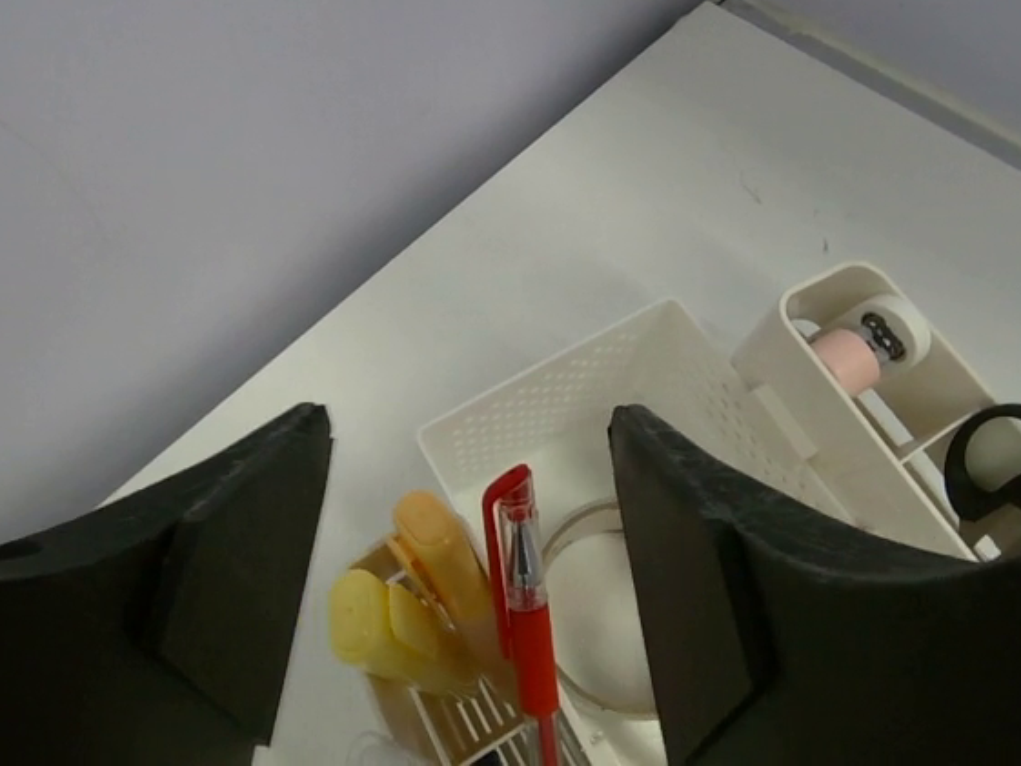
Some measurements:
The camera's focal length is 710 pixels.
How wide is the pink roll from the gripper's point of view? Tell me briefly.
Something like 1.5 centimeters.
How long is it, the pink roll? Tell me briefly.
My estimate is 2.2 centimeters.
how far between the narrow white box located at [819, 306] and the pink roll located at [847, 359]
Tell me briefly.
~2.5 centimeters
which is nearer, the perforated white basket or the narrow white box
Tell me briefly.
The narrow white box is nearer the lens.
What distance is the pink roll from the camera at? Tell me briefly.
22.9 centimeters, roughly.
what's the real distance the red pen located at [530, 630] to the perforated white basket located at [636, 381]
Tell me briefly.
approx 18.2 centimeters
